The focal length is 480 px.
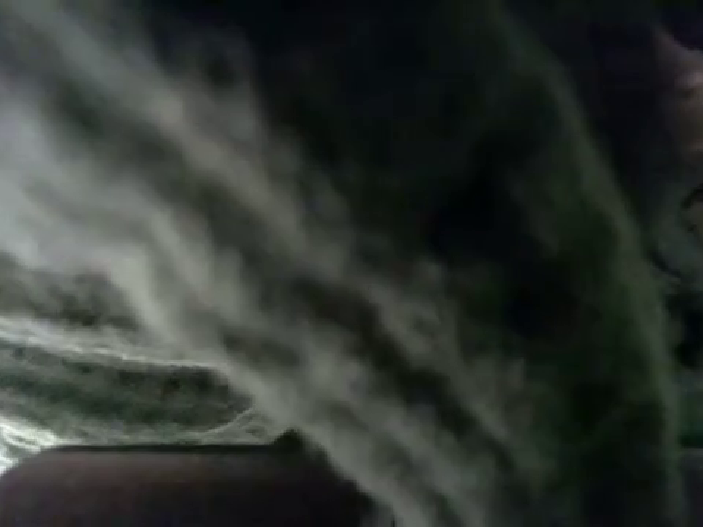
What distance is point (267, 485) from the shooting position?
36 millimetres

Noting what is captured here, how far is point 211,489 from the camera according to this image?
0.119ft

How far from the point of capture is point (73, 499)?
1.47 inches

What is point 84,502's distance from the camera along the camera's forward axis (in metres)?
0.04

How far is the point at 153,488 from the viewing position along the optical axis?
0.120 feet
